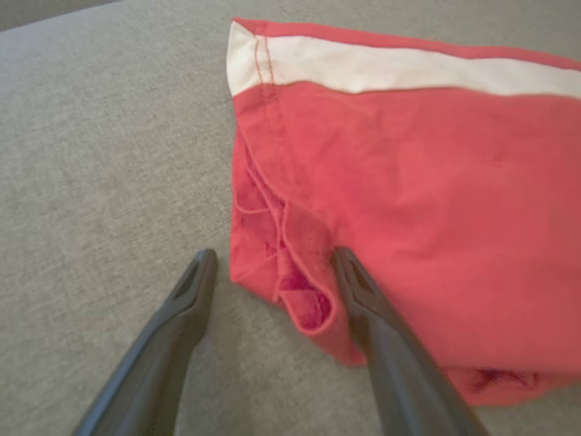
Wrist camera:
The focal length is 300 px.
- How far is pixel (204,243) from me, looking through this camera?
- Approx. 10.3 cm
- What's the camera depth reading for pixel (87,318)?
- Approx. 8.6 cm
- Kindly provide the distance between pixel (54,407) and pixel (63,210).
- Approx. 6.5 cm
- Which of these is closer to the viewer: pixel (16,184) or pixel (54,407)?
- Pixel (54,407)
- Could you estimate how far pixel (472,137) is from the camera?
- Approx. 11.7 cm
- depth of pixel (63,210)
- Approx. 10.2 cm
